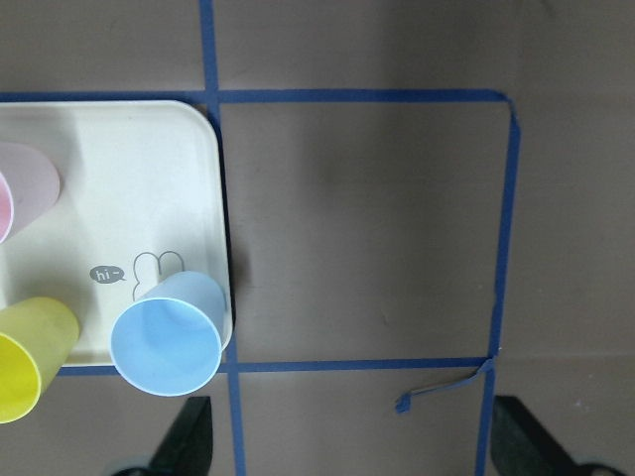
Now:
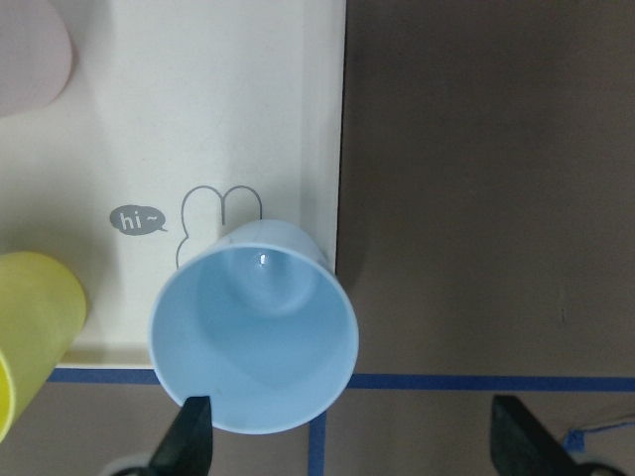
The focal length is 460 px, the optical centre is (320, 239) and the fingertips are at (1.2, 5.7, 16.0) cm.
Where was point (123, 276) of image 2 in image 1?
[100, 308]
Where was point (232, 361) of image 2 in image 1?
[164, 357]
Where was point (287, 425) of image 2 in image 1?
[189, 392]
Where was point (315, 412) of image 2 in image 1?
[203, 384]
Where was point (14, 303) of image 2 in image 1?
[35, 331]
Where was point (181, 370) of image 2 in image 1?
[131, 363]
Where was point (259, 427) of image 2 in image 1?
[174, 392]
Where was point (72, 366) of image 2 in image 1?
[72, 365]
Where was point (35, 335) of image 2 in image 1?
[48, 348]
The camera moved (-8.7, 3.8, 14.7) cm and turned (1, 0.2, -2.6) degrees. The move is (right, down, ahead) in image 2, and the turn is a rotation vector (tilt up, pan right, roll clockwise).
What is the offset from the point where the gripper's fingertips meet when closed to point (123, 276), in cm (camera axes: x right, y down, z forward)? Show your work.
Same point in image 1: (100, 308)
Lens distortion: small
Corrected for the turn = (100, 308) rotated by (-1, -0.2, 2.6) degrees = (94, 306)
Shift in y = 306 - 276 = 30 px
Pixels from centre = 306 - 239 = 67 px
Depth = (focal length * move down - pixels from centre * move ahead) / shift = (460 * 3.8 - 67 * 14.7) / 30 = (1748 - 984.9) / 30 = 763.1 / 30 = 25.4 cm
Right of the camera = (x - centre x) * depth / focal length = (123 - 320) * 25.4 / 460 = -10.9 cm
Down from the camera = (y - centre y) * depth / focal length = (276 - 239) * 25.4 / 460 = 2.0 cm
From the fingertips = (right, down, depth) - fingertips = (-10.9, 2.0, 25.4) - (1.2, 5.7, 16.0) = (-12.1, -3.7, 9.4) cm
Would the fingertips close on that exact spot? no
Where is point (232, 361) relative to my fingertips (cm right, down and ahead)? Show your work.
Same point in image 1: (164, 357)
Lens distortion: small
Corrected for the turn = (164, 357) rotated by (-1, -0.2, 2.6) degrees = (156, 358)
Shift in x = 156 - 232 = -76 px
Pixels from centre = 156 - 320 = -164 px
Depth = (focal length * move right - pixels from centre * move ahead) / shift = (460 * (-8.7) - (-164) * 14.7) / (-76) = (-4002 - (-2410.8)) / (-76) = -1591.2 / (-76) = 20.9 cm
Right of the camera = (x - centre x) * depth / focal length = (232 - 320) * 20.9 / 460 = -4.0 cm
Down from the camera = (y - centre y) * depth / focal length = (361 - 239) * 20.9 / 460 = 5.5 cm
From the fingertips = (right, down, depth) - fingertips = (-4.0, 5.5, 20.9) - (1.2, 5.7, 16.0) = (-5.2, -0.2, 4.9) cm
Would the fingertips close on that exact spot? no
